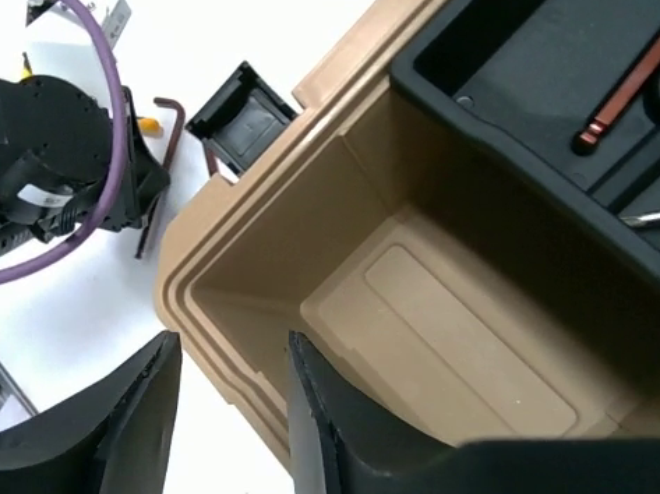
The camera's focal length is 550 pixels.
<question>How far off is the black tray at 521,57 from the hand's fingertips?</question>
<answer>0.213 meters</answer>
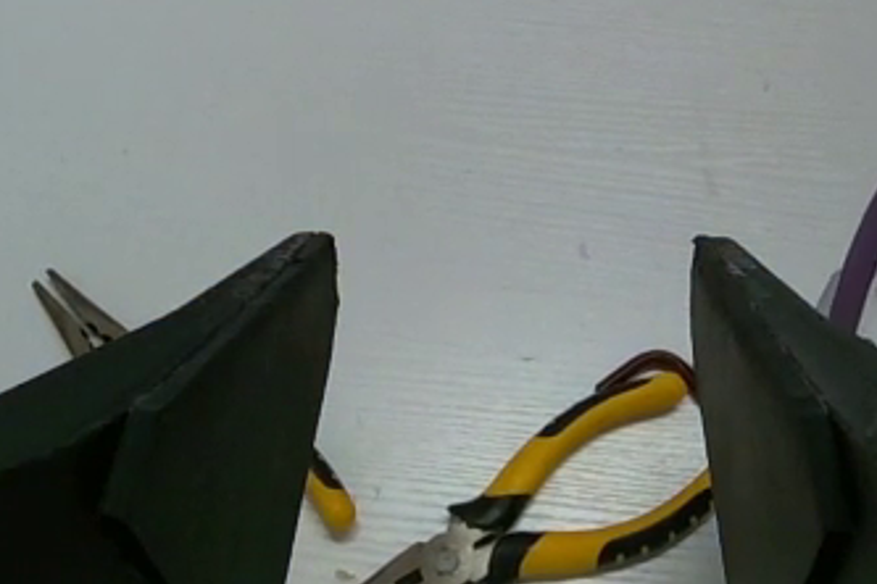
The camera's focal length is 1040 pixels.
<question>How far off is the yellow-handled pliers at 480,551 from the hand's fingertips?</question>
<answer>0.244 meters</answer>
